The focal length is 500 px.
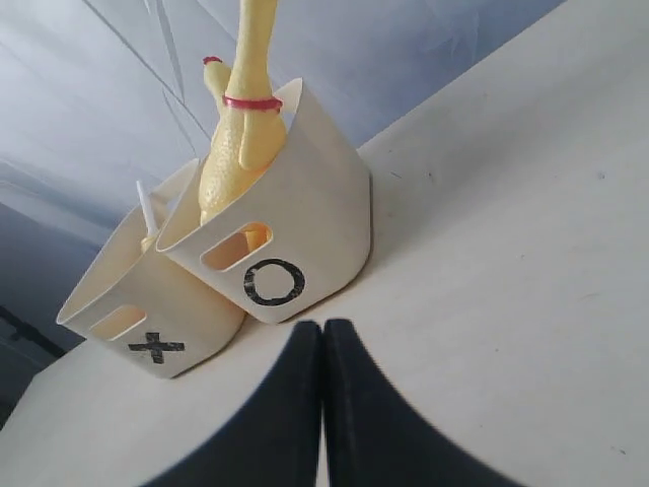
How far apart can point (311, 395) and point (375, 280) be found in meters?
0.388

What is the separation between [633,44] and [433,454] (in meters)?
0.497

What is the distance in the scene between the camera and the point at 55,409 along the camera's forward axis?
840 mm

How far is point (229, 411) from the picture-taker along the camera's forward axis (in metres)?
0.484

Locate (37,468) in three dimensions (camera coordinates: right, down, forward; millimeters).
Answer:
(-407, 349, 715)

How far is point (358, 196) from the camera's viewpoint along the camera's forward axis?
1.761 feet

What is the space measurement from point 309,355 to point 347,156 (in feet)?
1.590

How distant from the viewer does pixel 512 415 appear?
28.7cm

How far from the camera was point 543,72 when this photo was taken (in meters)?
0.517

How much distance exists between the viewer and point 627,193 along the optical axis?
1.113ft

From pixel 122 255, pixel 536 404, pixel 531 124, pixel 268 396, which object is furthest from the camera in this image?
pixel 122 255

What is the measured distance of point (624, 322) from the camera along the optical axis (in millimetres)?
281

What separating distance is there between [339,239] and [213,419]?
0.708 ft

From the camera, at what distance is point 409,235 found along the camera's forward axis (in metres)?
0.480

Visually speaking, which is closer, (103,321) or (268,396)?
(268,396)

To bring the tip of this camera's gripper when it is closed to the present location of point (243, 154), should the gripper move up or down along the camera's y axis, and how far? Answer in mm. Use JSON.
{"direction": "up", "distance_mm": 88}

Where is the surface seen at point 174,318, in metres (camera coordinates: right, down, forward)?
(-0.158, 0.102, 0.535)

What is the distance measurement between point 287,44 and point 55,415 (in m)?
0.698

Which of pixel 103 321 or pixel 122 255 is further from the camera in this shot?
pixel 122 255

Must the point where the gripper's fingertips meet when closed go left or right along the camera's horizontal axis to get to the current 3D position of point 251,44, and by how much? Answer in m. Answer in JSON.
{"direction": "left", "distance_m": 0.057}

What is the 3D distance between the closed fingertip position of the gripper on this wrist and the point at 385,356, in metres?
0.283

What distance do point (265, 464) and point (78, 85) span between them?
35.97 inches

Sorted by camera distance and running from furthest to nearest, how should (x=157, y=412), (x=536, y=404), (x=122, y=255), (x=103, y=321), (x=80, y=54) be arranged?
(x=80, y=54) > (x=122, y=255) > (x=157, y=412) > (x=103, y=321) > (x=536, y=404)

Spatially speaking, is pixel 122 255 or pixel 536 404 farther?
pixel 122 255

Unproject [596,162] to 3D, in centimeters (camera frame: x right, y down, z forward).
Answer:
(20.5, -4.5, 37.8)

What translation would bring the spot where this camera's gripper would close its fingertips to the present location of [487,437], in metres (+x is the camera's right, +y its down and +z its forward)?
(0.094, 0.091, 0.169)

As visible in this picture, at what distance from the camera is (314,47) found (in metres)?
0.767
